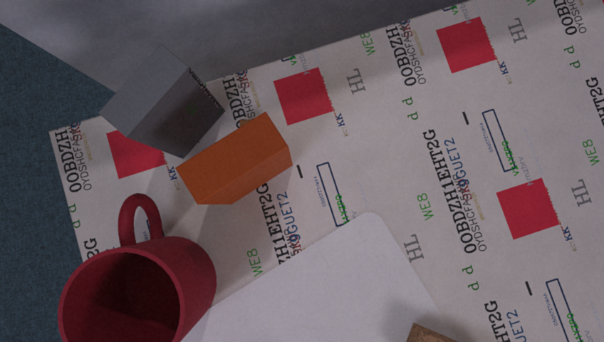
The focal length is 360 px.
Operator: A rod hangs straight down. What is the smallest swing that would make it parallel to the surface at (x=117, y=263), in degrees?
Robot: approximately 0°
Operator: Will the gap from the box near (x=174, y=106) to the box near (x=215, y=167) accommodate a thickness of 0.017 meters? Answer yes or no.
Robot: yes
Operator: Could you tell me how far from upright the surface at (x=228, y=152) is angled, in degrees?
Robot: approximately 90°
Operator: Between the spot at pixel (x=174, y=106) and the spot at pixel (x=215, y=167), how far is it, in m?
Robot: approximately 0.058 meters
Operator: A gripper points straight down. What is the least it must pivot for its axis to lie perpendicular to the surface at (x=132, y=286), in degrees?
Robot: approximately 0°
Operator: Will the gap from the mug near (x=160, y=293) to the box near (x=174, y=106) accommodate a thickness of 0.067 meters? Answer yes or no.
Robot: no
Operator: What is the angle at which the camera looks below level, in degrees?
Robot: approximately 85°
